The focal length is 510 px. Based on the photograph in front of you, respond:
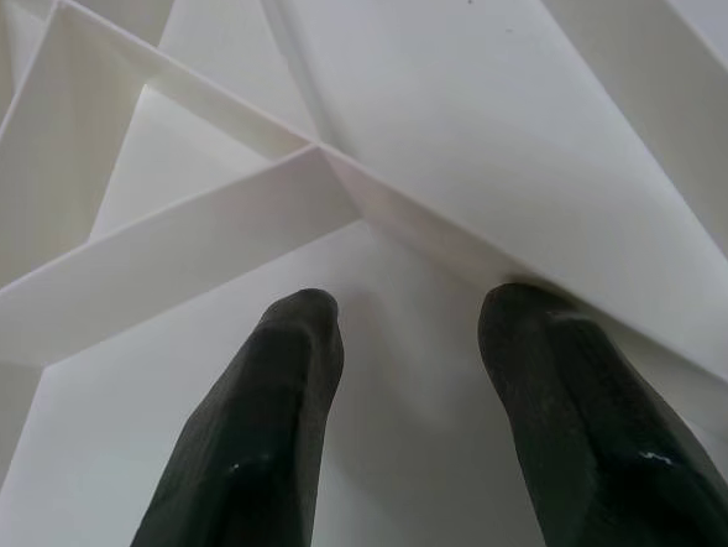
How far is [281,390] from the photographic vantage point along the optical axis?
2.57 inches

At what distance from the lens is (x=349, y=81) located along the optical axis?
138 millimetres

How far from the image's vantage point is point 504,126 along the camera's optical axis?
0.427 feet

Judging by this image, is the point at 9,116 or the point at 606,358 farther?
the point at 9,116

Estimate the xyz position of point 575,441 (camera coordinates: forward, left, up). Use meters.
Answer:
(0.062, -0.026, -0.021)

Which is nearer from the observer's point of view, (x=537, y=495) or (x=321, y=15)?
(x=537, y=495)

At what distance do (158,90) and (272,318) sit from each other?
4.45 inches

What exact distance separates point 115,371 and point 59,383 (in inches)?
0.66

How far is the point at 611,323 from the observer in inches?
4.04

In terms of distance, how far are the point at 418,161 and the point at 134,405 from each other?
94mm

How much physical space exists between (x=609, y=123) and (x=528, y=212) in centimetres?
3.6

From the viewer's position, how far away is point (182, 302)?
0.431 ft

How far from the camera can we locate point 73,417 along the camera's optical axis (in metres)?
0.13

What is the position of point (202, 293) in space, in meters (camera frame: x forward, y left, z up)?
(0.131, 0.042, -0.005)

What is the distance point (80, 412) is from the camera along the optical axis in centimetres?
13.2

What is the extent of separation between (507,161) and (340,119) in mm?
45

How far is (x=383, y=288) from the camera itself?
122 mm

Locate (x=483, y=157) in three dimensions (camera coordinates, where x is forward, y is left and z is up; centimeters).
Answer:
(12.6, -3.0, 2.9)

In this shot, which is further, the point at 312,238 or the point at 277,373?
the point at 312,238

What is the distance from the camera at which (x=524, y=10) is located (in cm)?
13.8
